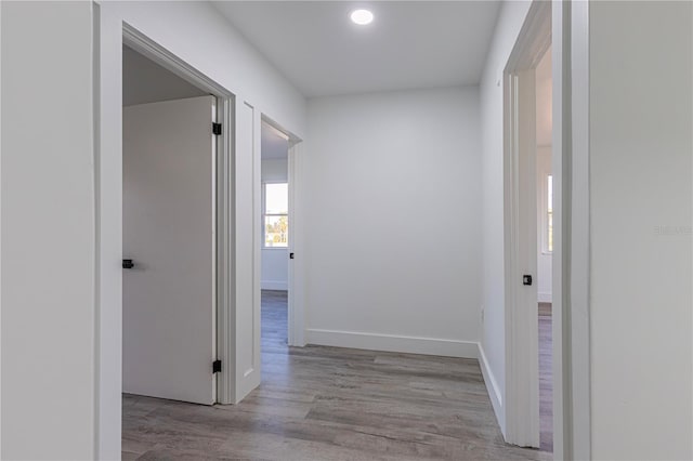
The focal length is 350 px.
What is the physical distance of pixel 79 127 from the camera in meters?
0.33

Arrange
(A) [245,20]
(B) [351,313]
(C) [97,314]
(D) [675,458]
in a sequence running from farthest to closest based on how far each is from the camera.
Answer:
(B) [351,313], (A) [245,20], (C) [97,314], (D) [675,458]

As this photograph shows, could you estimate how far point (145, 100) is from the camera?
97.0 inches

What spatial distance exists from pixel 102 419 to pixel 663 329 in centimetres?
186

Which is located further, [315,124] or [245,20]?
[315,124]

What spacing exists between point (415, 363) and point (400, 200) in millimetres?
1472

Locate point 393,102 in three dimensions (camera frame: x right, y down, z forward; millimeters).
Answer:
(453, -1233, 3318)

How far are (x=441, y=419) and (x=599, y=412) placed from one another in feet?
4.88

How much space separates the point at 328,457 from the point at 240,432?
0.55 metres

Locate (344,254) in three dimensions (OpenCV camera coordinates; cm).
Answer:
(-2, 24, 345)

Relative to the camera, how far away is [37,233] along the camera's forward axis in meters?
0.29

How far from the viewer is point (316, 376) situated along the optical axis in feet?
8.96

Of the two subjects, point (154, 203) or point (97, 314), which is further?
point (154, 203)

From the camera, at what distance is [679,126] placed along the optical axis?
2.55ft

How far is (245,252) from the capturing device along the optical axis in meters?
2.40

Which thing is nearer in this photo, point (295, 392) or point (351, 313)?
point (295, 392)

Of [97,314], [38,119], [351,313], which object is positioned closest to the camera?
[38,119]

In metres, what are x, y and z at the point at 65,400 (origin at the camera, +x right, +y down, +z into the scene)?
(-0.24, 0.15, 0.30)

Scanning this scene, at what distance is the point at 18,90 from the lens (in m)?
0.27

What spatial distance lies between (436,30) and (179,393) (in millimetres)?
2981

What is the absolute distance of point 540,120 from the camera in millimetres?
4172

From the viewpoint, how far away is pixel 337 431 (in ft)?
6.49

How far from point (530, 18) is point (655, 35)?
0.75 meters
